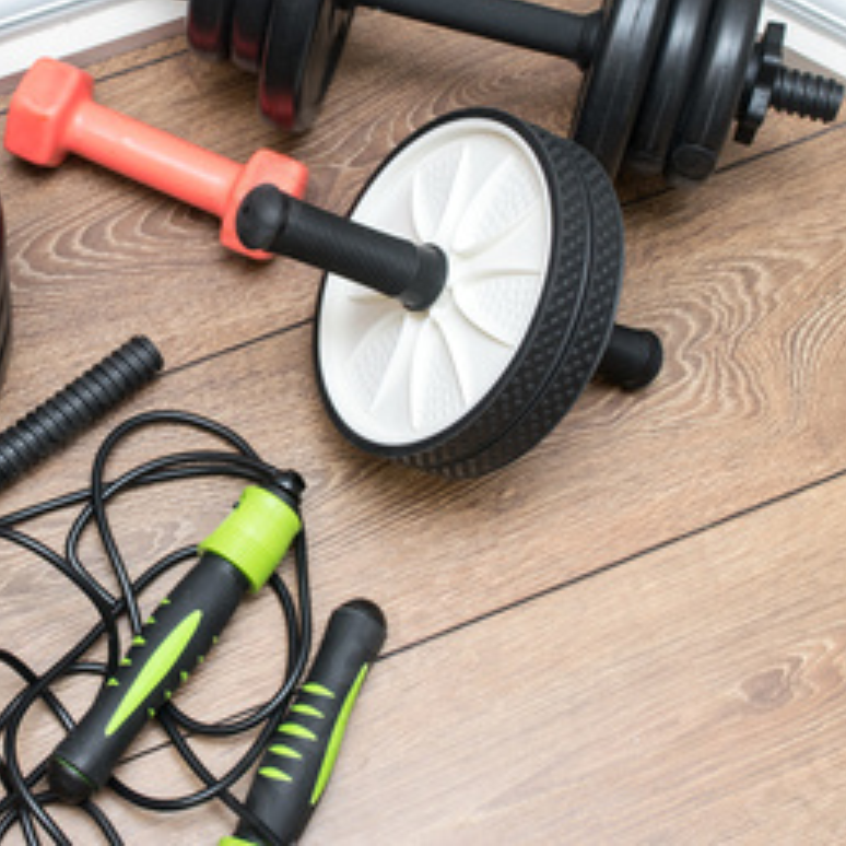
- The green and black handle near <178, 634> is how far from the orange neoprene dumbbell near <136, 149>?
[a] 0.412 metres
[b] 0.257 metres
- [b]
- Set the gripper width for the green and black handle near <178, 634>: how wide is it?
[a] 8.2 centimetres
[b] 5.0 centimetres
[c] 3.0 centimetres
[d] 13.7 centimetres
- [c]
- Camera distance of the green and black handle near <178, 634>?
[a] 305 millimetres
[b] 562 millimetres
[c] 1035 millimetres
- [c]
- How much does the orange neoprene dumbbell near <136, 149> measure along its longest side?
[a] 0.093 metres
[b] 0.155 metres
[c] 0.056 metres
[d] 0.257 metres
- [b]
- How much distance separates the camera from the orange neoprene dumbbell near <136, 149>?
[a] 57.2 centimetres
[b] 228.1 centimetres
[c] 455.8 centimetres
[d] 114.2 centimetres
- [d]
